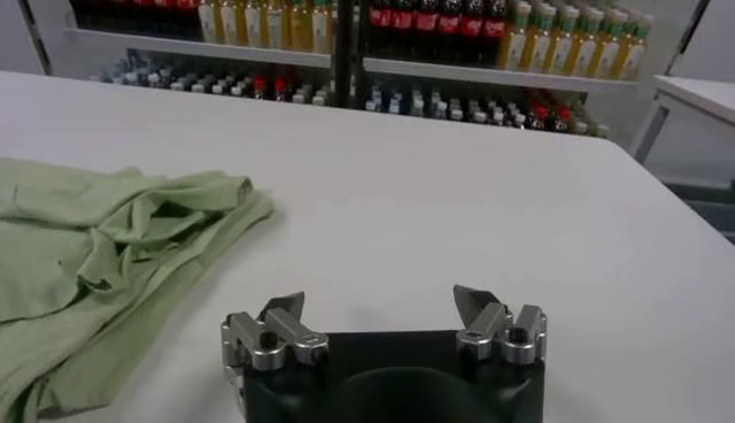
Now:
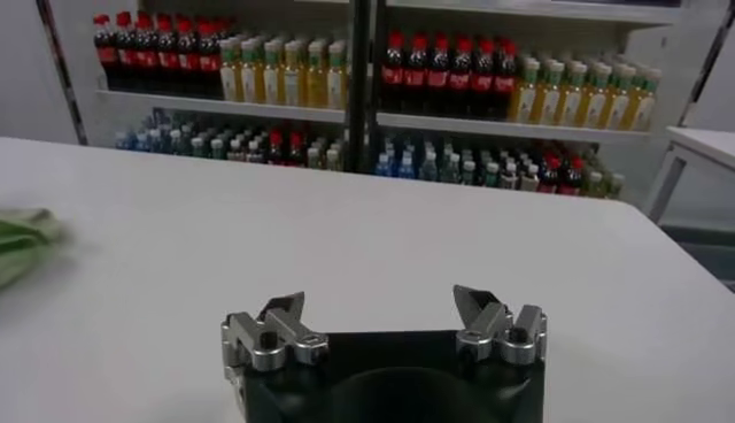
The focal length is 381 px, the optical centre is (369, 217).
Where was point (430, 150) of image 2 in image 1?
[417, 98]
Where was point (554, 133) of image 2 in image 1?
[542, 82]
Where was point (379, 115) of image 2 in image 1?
[366, 60]
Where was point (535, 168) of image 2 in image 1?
[522, 118]
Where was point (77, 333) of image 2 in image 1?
[66, 247]
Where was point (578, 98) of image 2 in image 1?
[568, 44]
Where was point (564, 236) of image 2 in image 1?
[545, 168]
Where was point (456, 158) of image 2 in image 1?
[443, 106]
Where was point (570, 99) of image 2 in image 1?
[560, 45]
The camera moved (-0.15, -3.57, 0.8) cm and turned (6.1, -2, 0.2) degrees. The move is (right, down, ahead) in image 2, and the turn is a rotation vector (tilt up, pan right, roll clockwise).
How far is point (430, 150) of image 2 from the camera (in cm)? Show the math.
In image 1: (417, 98)
Lens distortion: small
Corrected for the turn = (417, 98) rotated by (-6.1, 2, -0.2) degrees = (429, 141)
Parallax in y = 141 - 150 = -9 px, too small to triangulate
Estimated depth: about 135.6 cm
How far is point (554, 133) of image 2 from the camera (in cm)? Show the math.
In image 1: (542, 82)
Lens distortion: small
Corrected for the turn = (542, 82) rotated by (-6.1, 2, -0.2) degrees = (552, 124)
Parallax in y = 124 - 133 = -9 px, too small to triangulate
Estimated depth: about 121.7 cm
